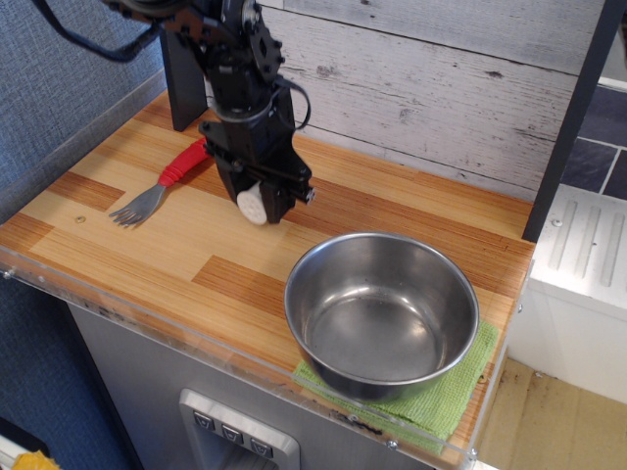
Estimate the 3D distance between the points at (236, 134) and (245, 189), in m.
0.077
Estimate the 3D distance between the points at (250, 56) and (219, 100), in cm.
3.7
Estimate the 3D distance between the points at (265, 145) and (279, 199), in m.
0.042
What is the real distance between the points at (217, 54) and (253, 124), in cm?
5.0
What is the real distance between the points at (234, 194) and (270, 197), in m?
0.049
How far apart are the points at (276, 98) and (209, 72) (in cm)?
5.3
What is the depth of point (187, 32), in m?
0.349
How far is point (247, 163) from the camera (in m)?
0.427
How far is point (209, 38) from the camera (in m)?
0.378
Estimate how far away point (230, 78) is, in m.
0.370
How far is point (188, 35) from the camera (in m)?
0.351
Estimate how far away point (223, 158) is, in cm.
44.9
